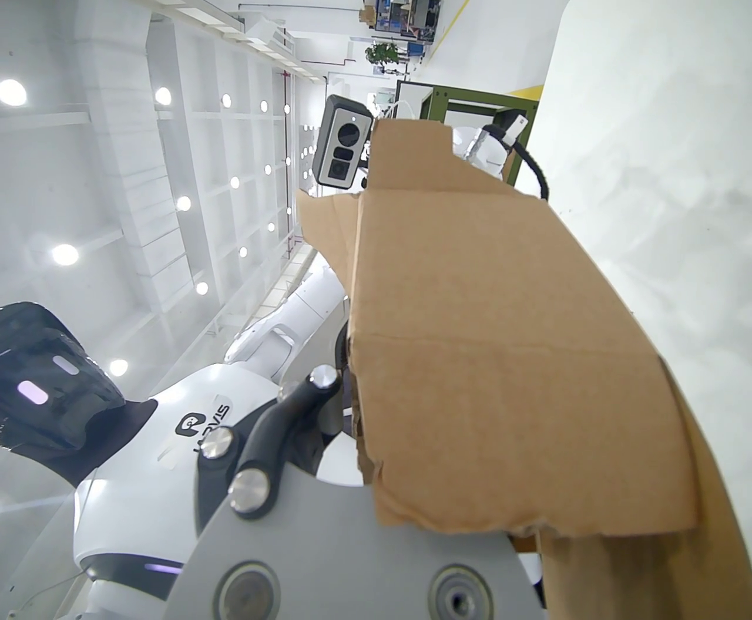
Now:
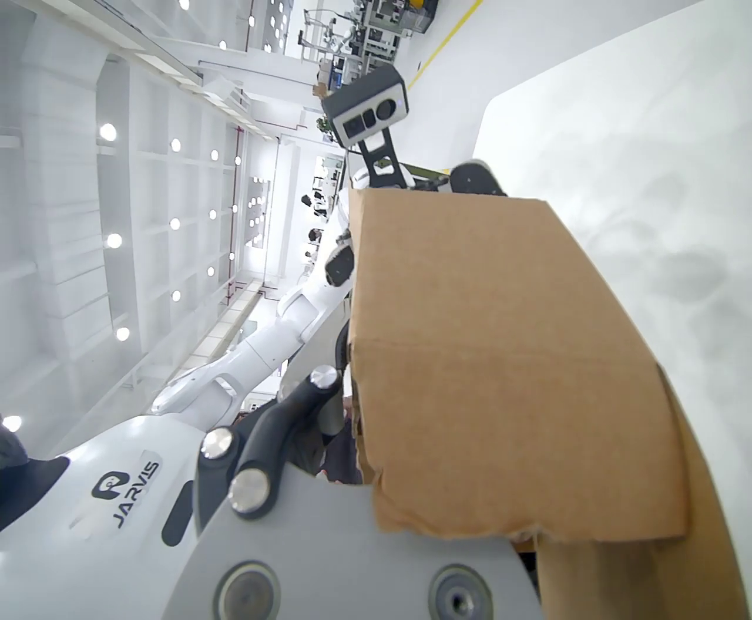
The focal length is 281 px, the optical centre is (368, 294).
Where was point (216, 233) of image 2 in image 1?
[273, 189]
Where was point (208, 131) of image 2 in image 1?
[255, 81]
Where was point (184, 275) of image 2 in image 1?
[248, 231]
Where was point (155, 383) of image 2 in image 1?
[234, 330]
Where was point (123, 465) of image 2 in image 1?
[200, 407]
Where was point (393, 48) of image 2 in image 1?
out of view
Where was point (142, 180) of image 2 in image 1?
[201, 141]
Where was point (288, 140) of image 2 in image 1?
[336, 78]
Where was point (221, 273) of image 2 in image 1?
[281, 228]
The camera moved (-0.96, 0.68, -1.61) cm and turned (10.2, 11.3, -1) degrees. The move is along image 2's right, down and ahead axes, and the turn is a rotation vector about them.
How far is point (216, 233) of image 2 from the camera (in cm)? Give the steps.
In image 1: (273, 189)
Lens distortion: small
Without the rotation = (273, 189) rotated by (-10.2, -11.3, 1) degrees = (214, 234)
Parallax in x = 214 − 216 = -2 px, too small to triangulate
Depth by eye ≈ 716.5 cm
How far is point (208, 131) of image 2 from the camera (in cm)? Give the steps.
In image 1: (255, 81)
Lens distortion: too large to triangulate
Depth by eye ≈ 634.9 cm
